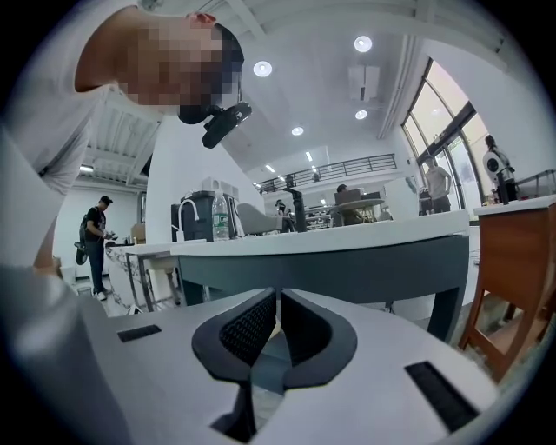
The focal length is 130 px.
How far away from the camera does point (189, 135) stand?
83.57 inches

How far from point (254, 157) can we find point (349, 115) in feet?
15.568

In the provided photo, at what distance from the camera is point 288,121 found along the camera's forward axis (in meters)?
4.512

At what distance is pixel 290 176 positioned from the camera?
249.74 inches

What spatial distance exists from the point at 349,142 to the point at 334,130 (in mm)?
991

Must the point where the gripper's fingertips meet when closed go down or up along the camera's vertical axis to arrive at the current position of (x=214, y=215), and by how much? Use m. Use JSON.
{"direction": "up", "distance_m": 0.088}

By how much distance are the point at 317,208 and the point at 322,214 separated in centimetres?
37.1

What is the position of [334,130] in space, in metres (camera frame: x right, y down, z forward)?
(2.405, -4.092, 4.785)

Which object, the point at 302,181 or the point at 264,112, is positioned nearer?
the point at 264,112

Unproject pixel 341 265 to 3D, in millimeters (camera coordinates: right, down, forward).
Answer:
(82, 55, 158)

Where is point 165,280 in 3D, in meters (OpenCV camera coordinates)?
(-1.173, 0.582, 1.036)

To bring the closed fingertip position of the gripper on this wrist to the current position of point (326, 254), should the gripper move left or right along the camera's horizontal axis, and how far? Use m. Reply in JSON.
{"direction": "right", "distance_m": 0.070}

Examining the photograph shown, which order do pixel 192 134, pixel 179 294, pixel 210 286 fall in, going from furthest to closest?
1. pixel 192 134
2. pixel 179 294
3. pixel 210 286

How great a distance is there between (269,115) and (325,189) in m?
3.874

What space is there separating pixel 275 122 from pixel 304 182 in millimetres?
3016

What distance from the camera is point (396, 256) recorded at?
0.423 feet

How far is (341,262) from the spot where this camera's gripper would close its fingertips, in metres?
0.103

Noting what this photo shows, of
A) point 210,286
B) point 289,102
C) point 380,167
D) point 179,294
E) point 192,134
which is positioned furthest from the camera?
point 380,167

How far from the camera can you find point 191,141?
2198mm

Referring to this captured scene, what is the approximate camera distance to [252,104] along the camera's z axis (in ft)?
12.391

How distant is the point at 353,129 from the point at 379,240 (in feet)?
22.537

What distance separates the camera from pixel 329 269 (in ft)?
0.542

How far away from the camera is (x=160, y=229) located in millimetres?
1086

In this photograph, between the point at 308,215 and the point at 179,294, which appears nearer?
the point at 179,294

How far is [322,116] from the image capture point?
14.019 feet

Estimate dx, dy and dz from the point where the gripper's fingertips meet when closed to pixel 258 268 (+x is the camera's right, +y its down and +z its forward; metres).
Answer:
(-0.028, 0.023, 0.106)
